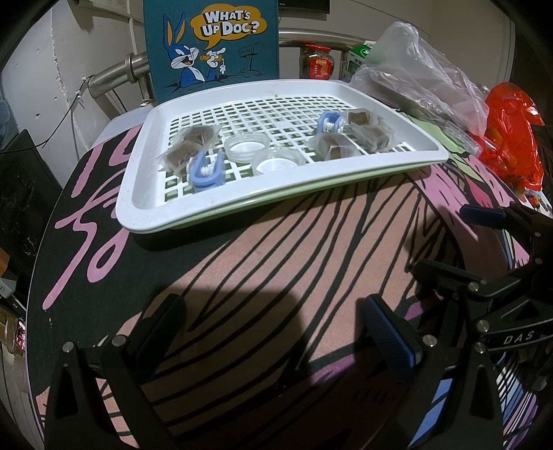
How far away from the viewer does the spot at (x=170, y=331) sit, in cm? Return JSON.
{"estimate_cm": 9}
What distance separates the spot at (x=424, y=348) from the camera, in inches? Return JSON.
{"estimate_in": 2}
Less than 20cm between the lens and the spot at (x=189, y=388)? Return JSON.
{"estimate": true}
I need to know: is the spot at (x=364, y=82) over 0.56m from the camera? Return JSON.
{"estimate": false}
